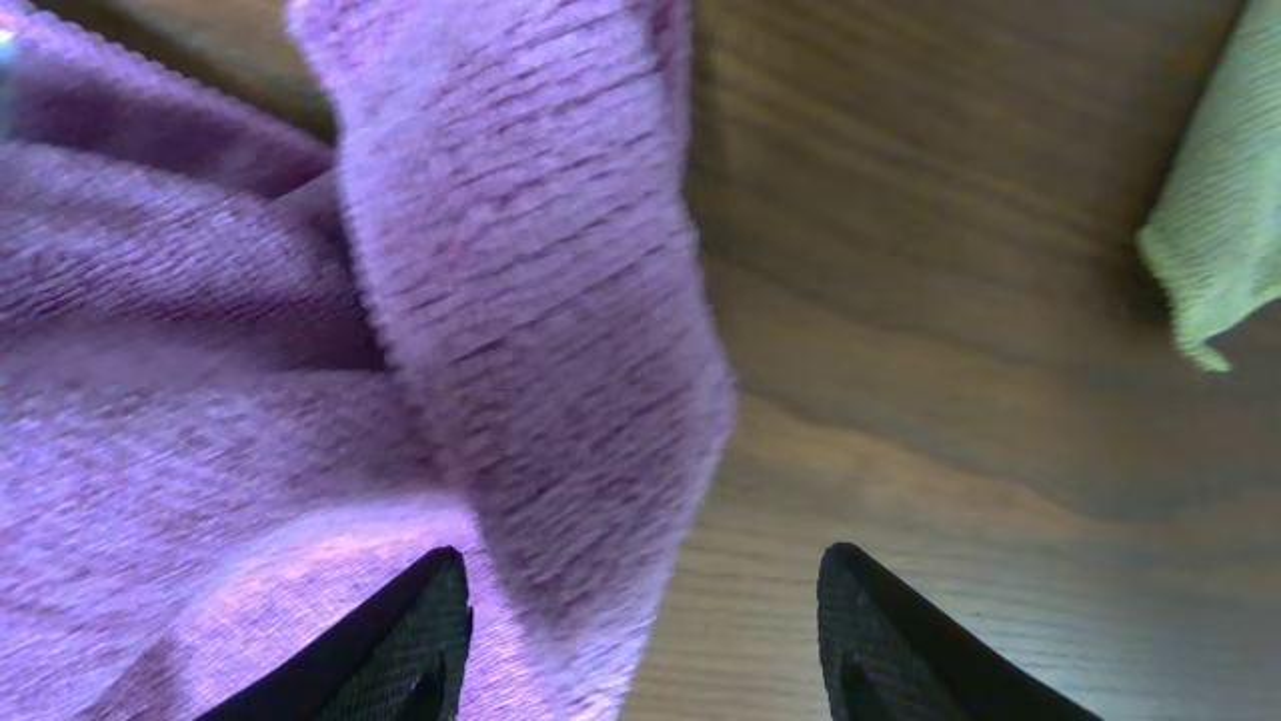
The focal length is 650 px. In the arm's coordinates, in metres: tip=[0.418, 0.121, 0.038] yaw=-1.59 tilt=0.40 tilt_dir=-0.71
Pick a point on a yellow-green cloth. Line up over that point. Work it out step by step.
Yellow-green cloth: at (1211, 233)
Where the gripper would land: (577, 490)
Error right in the picture ≈ 0.153 m
Error up in the picture ≈ 0.059 m
Picture right, in the arm's axes = (cos(yaw), sin(yaw)) = (cos(-1.59), sin(-1.59)) = (-0.019, -1.000)
Picture up, in the arm's axes = (-sin(yaw), cos(yaw)) = (1.000, -0.019)
Move = error right × picture right + error up × picture up = 0.153 × (-0.019, -1.000) + 0.059 × (1.000, -0.019) = (0.056, -0.154) m
Target = tip + move = (0.418, 0.121) + (0.056, -0.154) = (0.474, -0.033) m
Length of the move = √(0.056² + (-0.154)²) = 0.164 m
Lined up before the move (within 0.02 m)? 0.164 ≥ 0.02, so no
